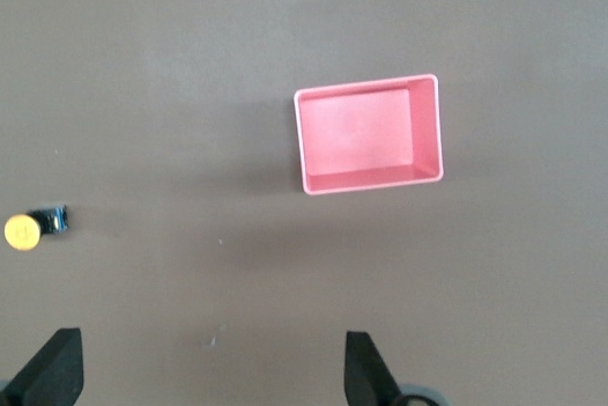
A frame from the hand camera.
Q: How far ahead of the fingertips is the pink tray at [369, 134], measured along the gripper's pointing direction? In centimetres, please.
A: Something like 37.2 centimetres.
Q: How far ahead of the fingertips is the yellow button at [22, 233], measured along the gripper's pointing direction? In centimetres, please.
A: Something like 32.4 centimetres.
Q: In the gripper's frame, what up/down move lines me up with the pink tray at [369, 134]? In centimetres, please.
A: Shift 7.0 centimetres up.
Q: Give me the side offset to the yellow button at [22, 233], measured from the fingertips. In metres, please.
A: Should be 0.233 metres left.
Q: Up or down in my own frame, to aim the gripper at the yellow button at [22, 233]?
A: You'd move down.
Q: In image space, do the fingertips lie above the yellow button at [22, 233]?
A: No.
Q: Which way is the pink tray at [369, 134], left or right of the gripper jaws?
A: Right, that's it.
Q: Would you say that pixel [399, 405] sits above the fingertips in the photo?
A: No.
